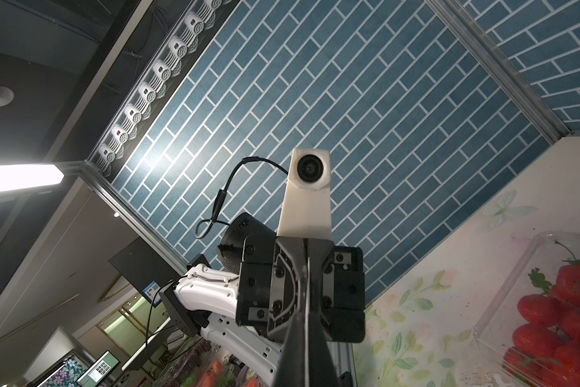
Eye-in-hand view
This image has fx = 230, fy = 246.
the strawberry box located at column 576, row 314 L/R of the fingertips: Right.
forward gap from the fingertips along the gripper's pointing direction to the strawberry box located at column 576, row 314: 12.6 centimeters.
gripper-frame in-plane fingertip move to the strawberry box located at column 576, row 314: Right by 32.8 centimeters / down by 16.2 centimeters.
